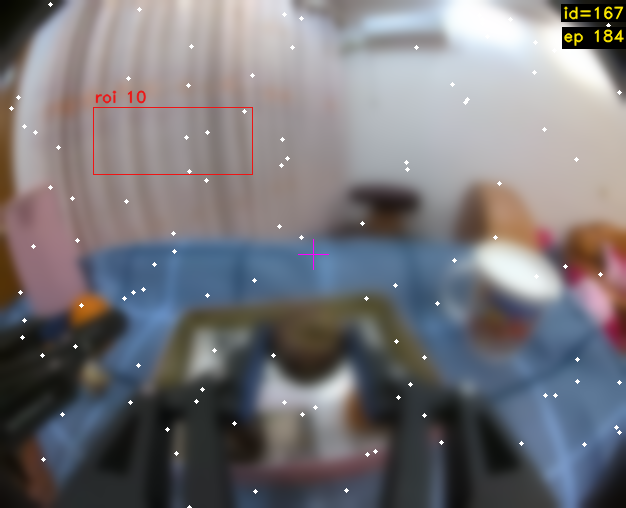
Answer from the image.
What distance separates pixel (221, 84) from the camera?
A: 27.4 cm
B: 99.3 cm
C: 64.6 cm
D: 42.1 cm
B
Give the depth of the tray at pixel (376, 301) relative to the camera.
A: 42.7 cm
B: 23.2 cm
B
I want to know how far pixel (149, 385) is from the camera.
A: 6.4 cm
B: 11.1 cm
A
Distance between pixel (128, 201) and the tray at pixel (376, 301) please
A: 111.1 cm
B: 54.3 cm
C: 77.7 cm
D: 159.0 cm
A
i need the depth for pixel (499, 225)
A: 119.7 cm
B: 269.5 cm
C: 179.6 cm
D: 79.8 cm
D
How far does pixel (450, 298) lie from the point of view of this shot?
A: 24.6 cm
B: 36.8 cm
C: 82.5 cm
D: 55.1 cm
A
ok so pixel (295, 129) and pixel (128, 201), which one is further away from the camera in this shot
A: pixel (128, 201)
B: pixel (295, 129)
B
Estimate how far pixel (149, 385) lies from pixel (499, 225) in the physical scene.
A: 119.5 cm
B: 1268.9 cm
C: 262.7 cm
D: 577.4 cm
A
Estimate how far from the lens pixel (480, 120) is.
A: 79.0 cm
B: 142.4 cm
B
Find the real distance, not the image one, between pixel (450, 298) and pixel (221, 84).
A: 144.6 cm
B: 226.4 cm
A
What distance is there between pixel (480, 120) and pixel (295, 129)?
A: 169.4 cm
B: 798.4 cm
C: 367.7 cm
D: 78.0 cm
A
